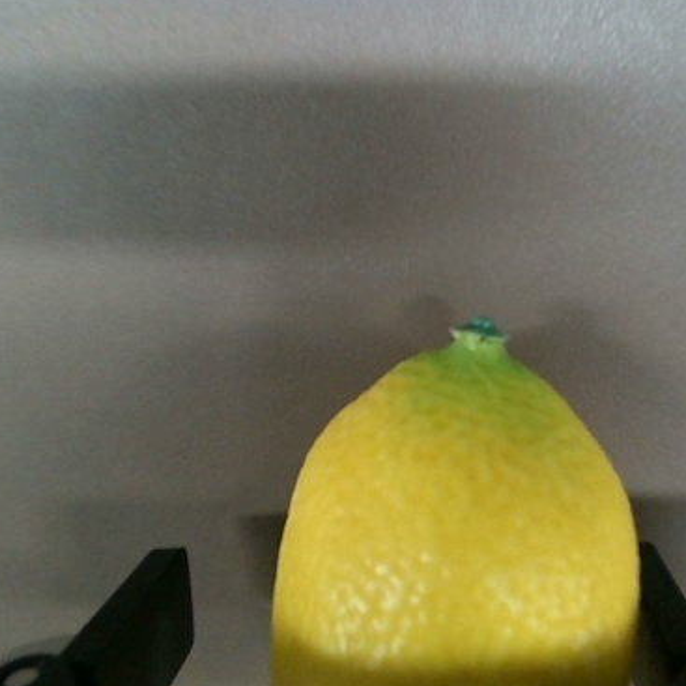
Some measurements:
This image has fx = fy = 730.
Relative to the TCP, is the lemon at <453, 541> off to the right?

Yep.

